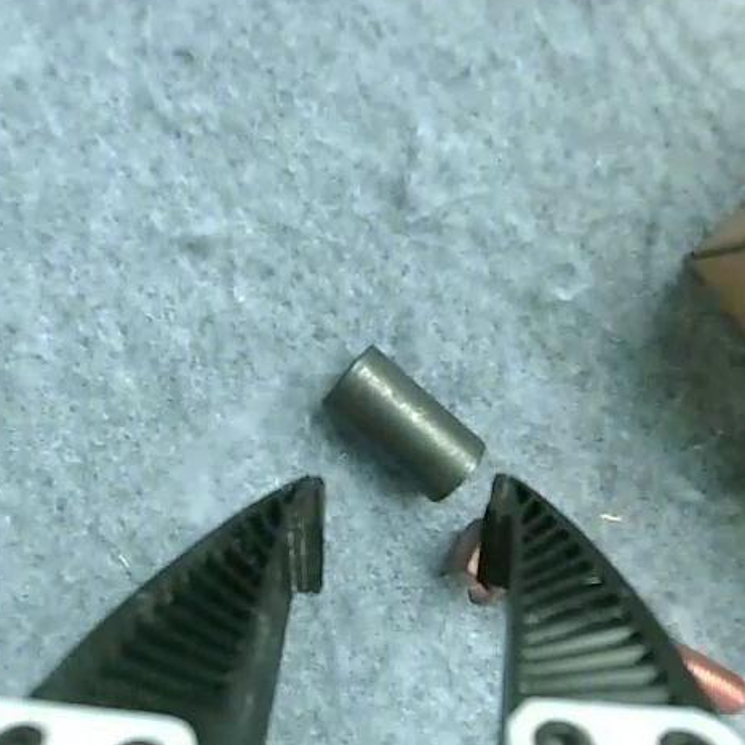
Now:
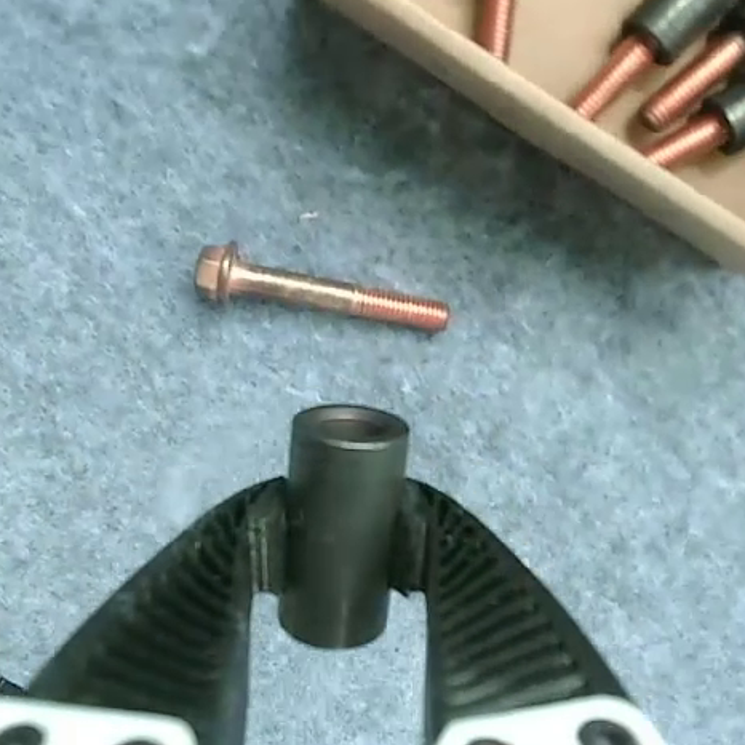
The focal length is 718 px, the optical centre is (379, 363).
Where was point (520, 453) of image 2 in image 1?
out of view
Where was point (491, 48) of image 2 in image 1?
out of view
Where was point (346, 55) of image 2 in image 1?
[716, 352]
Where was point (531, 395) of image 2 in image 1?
out of view
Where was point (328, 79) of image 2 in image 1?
[686, 370]
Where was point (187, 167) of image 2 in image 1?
[484, 411]
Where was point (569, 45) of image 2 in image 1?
out of view
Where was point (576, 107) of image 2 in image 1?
out of view
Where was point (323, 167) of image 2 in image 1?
[645, 465]
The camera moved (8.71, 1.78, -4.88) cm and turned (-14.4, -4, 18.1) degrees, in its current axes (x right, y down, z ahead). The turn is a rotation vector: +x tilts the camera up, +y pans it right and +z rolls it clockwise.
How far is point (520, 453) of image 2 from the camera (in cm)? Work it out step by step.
Match in image 1: out of view, so can't triangulate
Depth by eye ≈ 23.4 cm
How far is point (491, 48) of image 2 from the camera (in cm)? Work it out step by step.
Match in image 1: out of view, so can't triangulate
Depth by eye ≈ 18.9 cm
